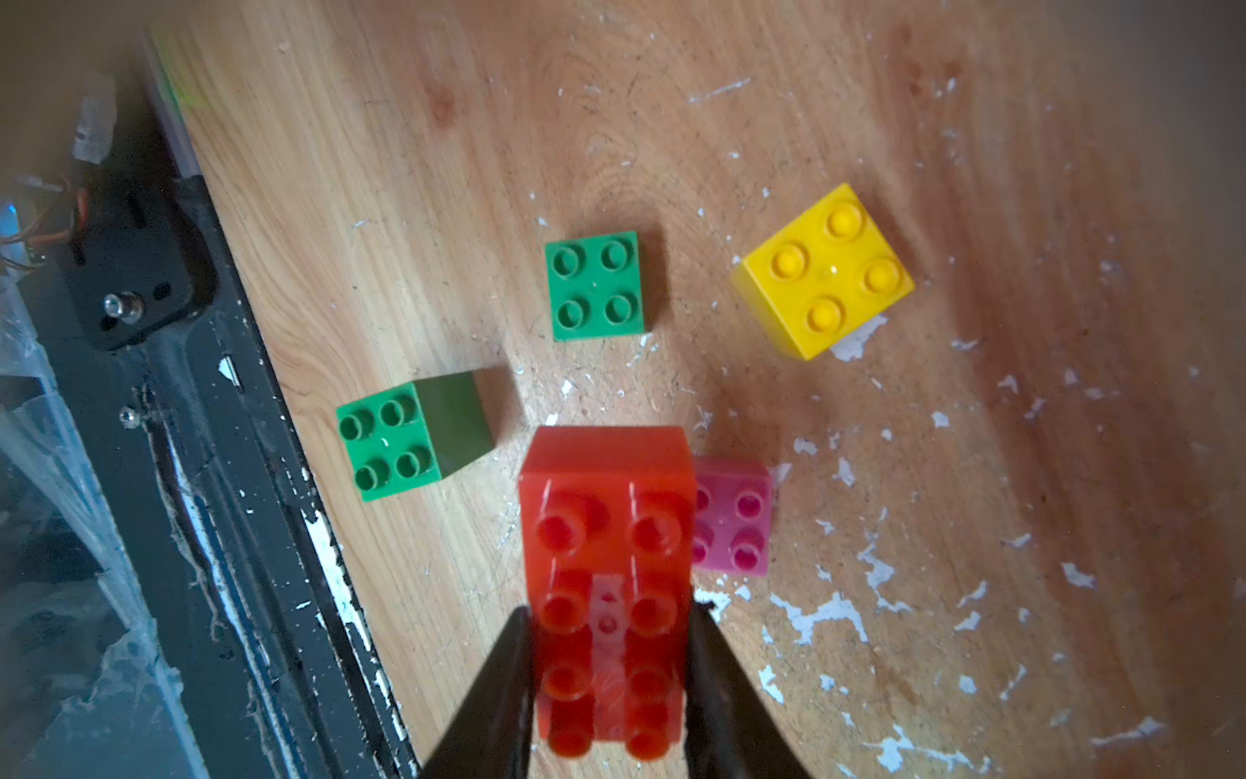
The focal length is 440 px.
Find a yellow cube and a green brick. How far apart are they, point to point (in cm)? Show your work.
Yellow cube: at (824, 277), depth ≈ 11.6 cm
Green brick: at (413, 431), depth ≈ 14.5 cm
Offset across the image ≈ 12.9 cm
Depth offset = 14.5 − 11.6 = 2.9 cm
Total distance = √(offset across the image² + depth offset²) = √(12.9² + 2.9²) = 13.2 cm
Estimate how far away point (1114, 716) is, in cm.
14.4
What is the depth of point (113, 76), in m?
0.189
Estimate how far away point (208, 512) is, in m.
0.207
